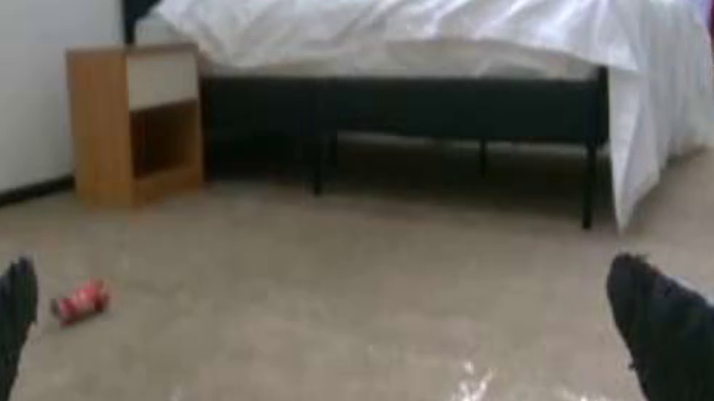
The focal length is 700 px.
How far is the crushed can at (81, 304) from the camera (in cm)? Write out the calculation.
Actual size ≈ 12.8 cm
Edges: (58, 318), (108, 289)
Size in pixels = √((108 - 58)² + (318 - 289)²) = 58 px
Depth = focal length × actual size / size in pixels = 700 × 12.8 / 58 = 154.5 cm
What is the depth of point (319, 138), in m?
2.66
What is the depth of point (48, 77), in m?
2.82
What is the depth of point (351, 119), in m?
2.52
